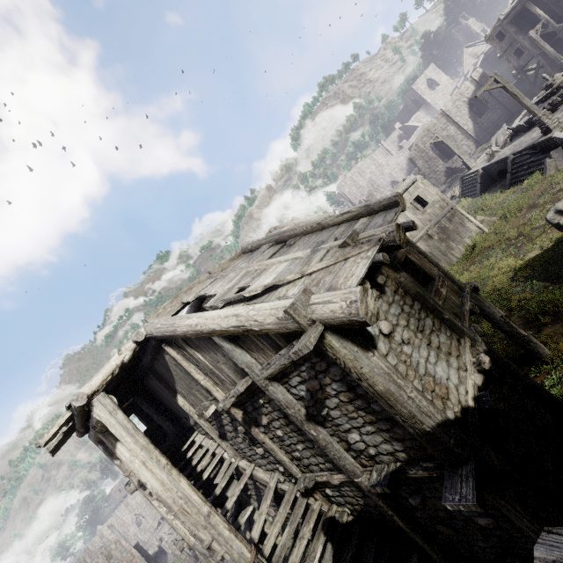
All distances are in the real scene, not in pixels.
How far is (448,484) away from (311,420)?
254 cm

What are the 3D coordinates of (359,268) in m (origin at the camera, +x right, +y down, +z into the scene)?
(1.37, -0.22, 4.96)

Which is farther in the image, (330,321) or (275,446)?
(275,446)

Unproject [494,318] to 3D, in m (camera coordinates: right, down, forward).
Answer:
(5.83, 1.02, 7.70)

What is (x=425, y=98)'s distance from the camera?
59781 millimetres

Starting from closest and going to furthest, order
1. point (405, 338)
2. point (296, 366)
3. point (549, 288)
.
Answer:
point (405, 338) → point (296, 366) → point (549, 288)

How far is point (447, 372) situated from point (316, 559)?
5471 millimetres

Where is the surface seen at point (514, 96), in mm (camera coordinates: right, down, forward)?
(13651, -10864, 16516)

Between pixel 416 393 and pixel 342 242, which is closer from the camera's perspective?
pixel 416 393

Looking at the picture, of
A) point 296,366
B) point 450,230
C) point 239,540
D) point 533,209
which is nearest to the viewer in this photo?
point 296,366

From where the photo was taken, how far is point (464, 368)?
5348 millimetres

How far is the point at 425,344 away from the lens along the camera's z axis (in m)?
5.31

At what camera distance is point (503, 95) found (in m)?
37.0

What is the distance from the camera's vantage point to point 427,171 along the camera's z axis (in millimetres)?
40469

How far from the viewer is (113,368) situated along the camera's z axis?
7094 mm

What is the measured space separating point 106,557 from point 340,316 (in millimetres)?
38037

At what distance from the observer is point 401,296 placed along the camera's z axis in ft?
19.4

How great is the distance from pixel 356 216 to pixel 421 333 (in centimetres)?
392

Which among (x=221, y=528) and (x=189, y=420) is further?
(x=189, y=420)

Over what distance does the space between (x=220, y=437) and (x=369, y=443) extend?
5.95 metres

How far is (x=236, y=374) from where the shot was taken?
22.4 ft

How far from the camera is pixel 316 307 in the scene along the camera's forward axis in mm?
4266

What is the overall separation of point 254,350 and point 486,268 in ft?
44.8
